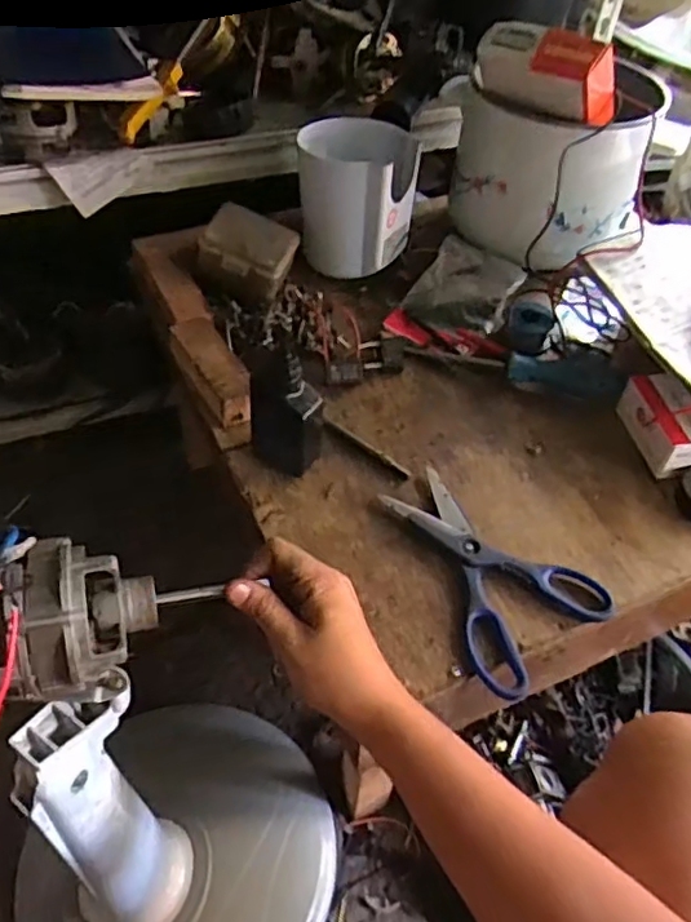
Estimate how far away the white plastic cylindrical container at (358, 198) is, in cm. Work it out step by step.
Opposite edges: (358, 117), (358, 279)
Actual span parallel to the image plane ≈ 17.5 cm
Span in the image = 279 − 117 = 162 px
Focal length ≈ 720 px
Distance = focal length × actual span ÷ span in the image = 720 × 17.5 ÷ 162 = 77.8 cm
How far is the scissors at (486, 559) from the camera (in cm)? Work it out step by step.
Opposite edges: (378, 500), (521, 654)
Actual span parallel to the image plane ≈ 16.5 cm
Span in the image = √((521 − 378)² + (654 − 500)²) = 210 px
Distance = focal length × actual span ÷ span in the image = 720 × 16.5 ÷ 210 = 56.6 cm
